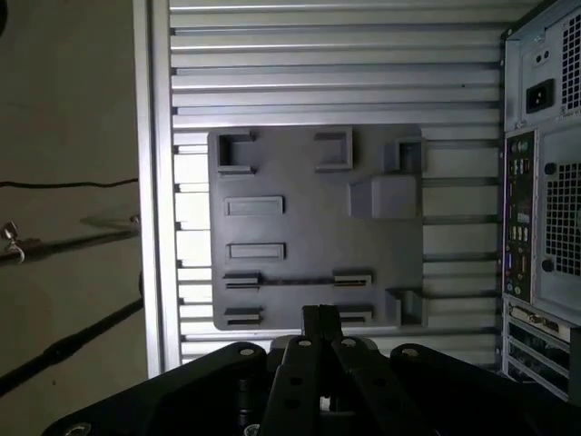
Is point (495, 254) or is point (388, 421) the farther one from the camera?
Point (495, 254) is further away.
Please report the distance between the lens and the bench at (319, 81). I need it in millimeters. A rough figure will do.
365 millimetres, roughly.
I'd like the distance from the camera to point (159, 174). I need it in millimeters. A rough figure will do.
Its depth is about 374 millimetres.
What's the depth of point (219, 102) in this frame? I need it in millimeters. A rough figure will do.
The camera is 366 millimetres from point (219, 102).
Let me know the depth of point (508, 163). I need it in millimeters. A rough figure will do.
Looks like 354 millimetres.
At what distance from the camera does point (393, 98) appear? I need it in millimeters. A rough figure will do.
365 millimetres, roughly.
